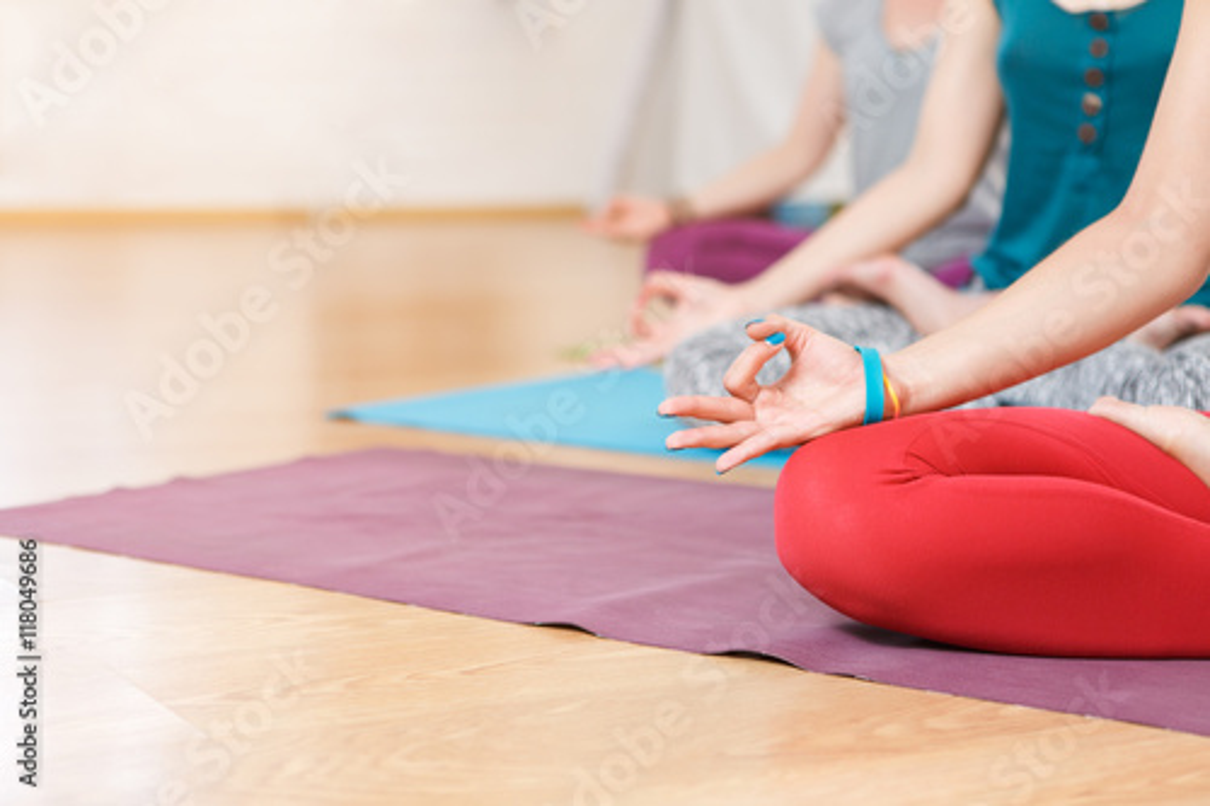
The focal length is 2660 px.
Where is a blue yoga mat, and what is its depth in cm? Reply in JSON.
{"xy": [550, 415], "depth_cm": 308.3}
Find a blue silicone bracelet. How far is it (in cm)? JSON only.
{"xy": [872, 386], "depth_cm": 206.3}
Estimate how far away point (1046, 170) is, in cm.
255.1
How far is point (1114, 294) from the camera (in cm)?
206.4
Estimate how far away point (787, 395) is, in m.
2.08
